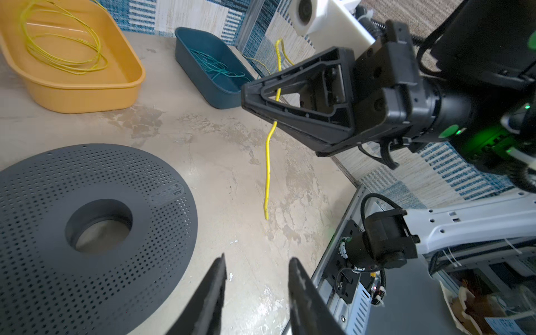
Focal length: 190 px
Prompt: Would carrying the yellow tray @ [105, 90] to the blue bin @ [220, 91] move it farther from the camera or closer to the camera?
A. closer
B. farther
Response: B

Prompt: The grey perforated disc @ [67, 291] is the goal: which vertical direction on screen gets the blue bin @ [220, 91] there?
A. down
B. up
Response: A

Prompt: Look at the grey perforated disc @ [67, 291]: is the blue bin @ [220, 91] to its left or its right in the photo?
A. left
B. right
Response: B

